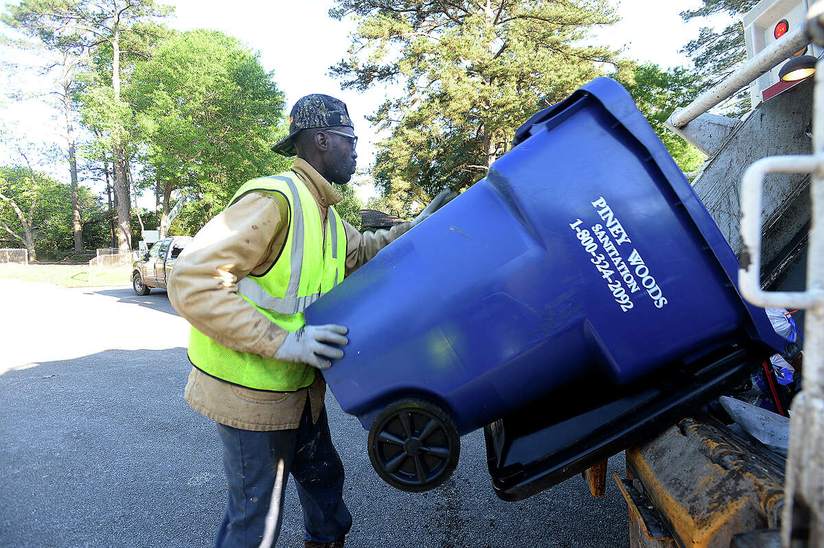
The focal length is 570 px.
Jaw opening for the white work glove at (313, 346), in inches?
4.7 inches.

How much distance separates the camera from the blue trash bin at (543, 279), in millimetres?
1338 millimetres.

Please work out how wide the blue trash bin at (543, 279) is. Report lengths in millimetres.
564 millimetres.

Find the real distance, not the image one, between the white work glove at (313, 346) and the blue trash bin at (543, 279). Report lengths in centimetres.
62.0 centimetres.

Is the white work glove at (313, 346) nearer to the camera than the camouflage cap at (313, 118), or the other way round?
The white work glove.

